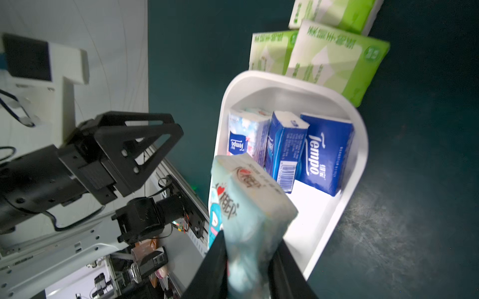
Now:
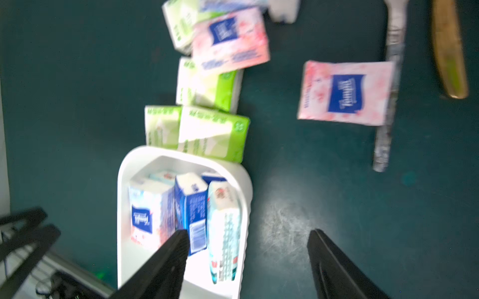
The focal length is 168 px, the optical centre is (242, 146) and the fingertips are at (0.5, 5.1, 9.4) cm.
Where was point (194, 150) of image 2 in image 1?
[304, 78]
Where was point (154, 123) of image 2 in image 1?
[259, 52]
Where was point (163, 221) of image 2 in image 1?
[255, 152]
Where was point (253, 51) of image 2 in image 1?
out of view
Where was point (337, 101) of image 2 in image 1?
out of view
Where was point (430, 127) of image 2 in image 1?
out of view
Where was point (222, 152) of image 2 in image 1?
[339, 86]
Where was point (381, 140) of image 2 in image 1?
out of view
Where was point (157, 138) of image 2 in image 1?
[259, 69]
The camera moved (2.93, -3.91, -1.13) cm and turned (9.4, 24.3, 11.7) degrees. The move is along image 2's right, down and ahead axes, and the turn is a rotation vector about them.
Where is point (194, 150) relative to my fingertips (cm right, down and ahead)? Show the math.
In image 1: (304, 78)
Lens distortion: small, but non-square pixels can throw off triangulation
Estimated depth ≈ 18.7 cm
Right of the camera = (x − centre x) × depth / focal length = (194 − 242) × 18.7 / 168 = -5.3 cm
Down from the camera = (y − centre y) × depth / focal length = (150 − 146) × 18.7 / 168 = 0.4 cm
Offset = (right, down, depth) − fingertips = (-5.3, 0.4, 18.7) − (0.5, 5.1, 9.4) = (-5.8, -4.7, 9.3) cm
If I closed now, would that point be between the fingertips? no
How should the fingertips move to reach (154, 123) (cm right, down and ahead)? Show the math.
In image 1: (259, 52)
Lens distortion: small, but non-square pixels can throw off triangulation
Estimated depth ≈ 22.3 cm
Right of the camera ≈ -11.8 cm
Down from the camera ≈ -2.9 cm
Offset = (right, down, depth) − fingertips = (-11.8, -2.9, 22.3) − (0.5, 5.1, 9.4) = (-12.3, -8.0, 12.9) cm
If I closed now, would that point be between the fingertips? no
